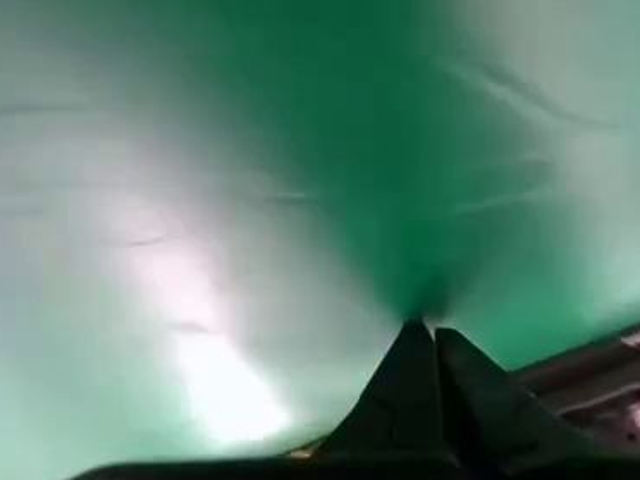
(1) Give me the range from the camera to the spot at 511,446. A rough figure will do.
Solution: 6 cm.
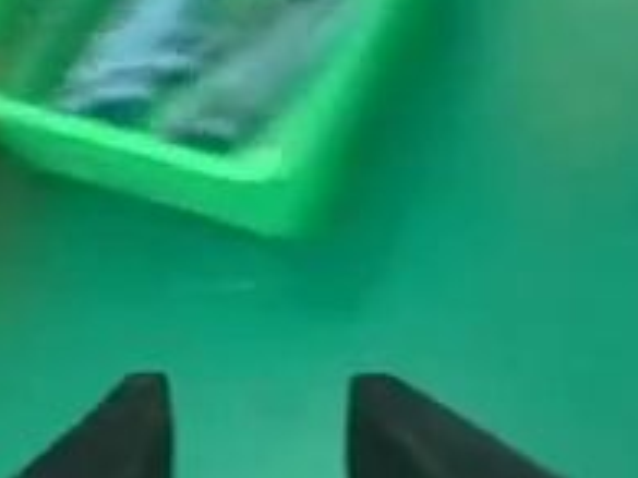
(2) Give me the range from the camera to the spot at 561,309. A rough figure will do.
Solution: 28 cm.
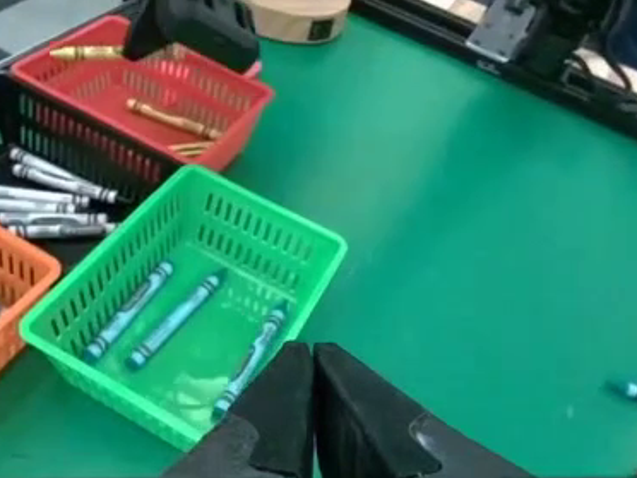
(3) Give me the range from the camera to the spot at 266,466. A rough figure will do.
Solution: 6 cm.
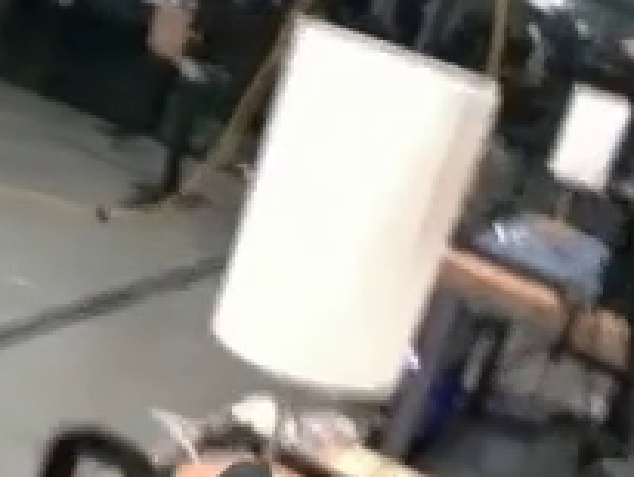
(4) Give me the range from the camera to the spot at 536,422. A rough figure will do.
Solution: 288 cm.
